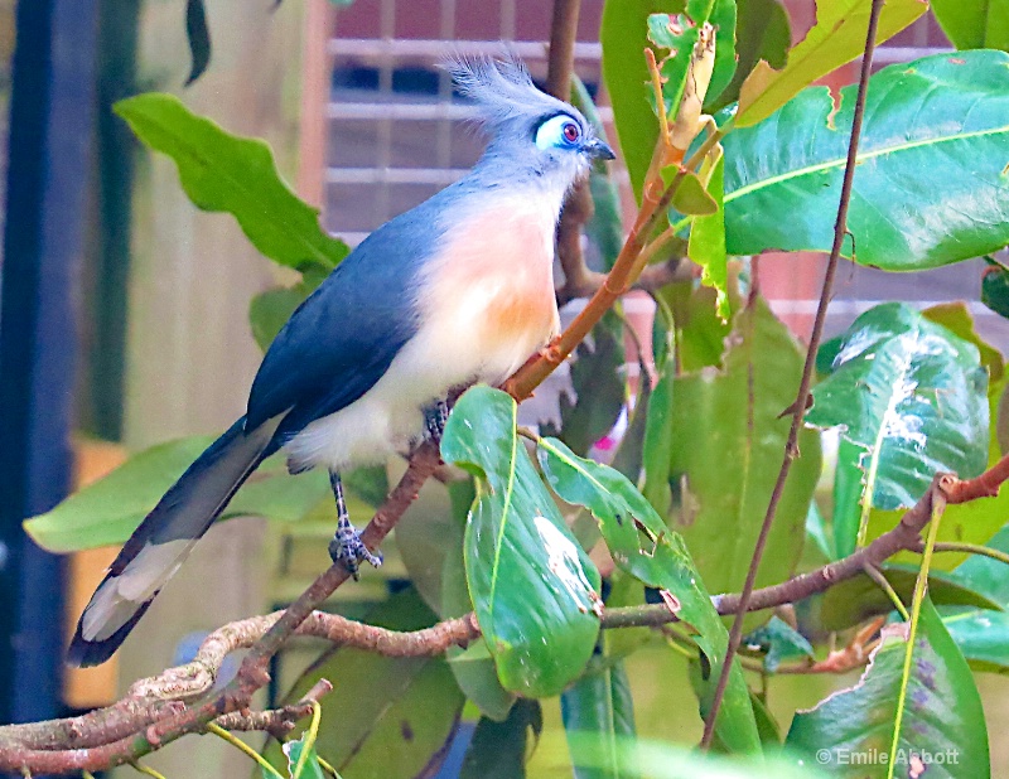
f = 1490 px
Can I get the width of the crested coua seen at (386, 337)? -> 9.5cm
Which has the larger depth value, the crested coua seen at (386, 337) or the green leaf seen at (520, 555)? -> The crested coua
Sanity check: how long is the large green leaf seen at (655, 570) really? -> 17.6cm
